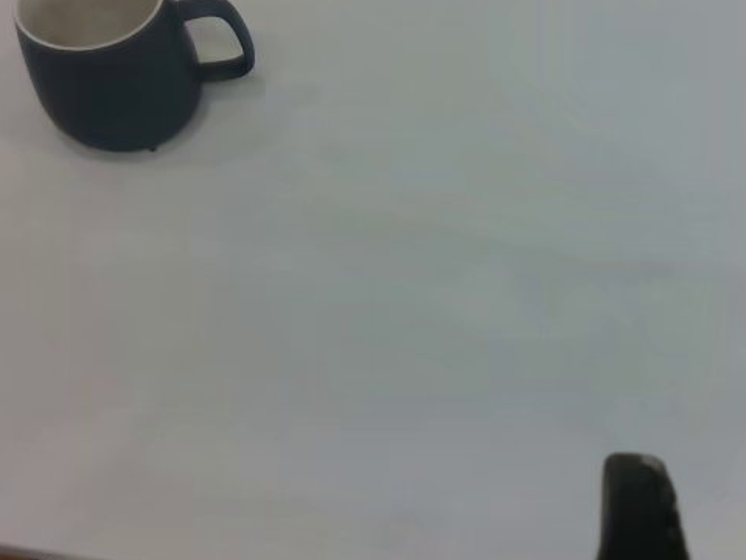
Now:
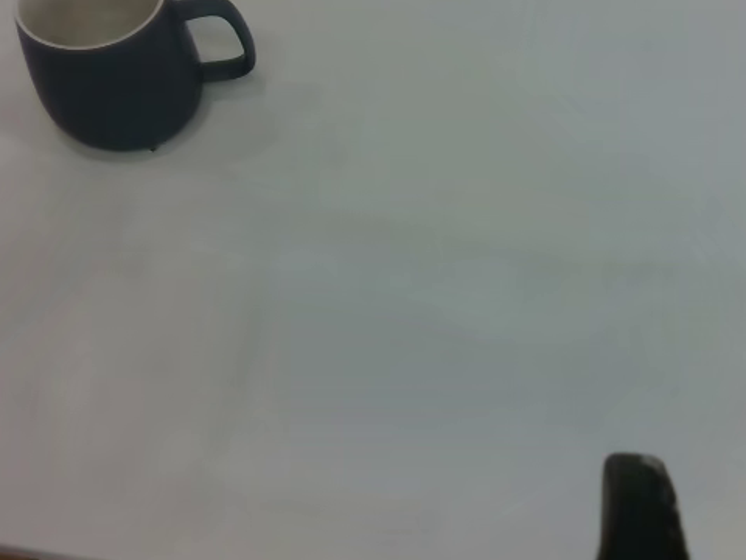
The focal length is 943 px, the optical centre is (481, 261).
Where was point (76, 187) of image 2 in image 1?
[76, 188]
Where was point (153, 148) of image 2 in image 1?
[152, 149]
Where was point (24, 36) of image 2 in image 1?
[23, 37]
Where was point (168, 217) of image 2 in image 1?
[167, 217]
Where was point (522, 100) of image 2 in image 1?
[522, 100]
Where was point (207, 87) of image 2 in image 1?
[206, 88]
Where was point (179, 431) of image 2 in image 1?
[178, 432]
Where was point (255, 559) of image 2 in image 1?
[254, 559]
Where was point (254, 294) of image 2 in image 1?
[253, 295]
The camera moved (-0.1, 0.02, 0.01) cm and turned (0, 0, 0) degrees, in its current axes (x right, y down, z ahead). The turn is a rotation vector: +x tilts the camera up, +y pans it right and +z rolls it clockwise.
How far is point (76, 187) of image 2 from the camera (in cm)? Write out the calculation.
Match in image 1: (76, 188)
Lens distortion: small
Without the rotation = (76, 188) rotated by (0, 0, 0) degrees = (76, 188)
Parallax in y = 188 − 187 = 1 px, too small to triangulate
Estimated depth ≈ 55.0 cm
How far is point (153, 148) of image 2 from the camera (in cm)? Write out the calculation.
Match in image 1: (152, 149)
Lens distortion: small
Without the rotation = (152, 149) rotated by (0, 0, 0) degrees = (152, 149)
Parallax in x = 152 − 153 = -1 px, too small to triangulate
Estimated depth ≈ 56.4 cm
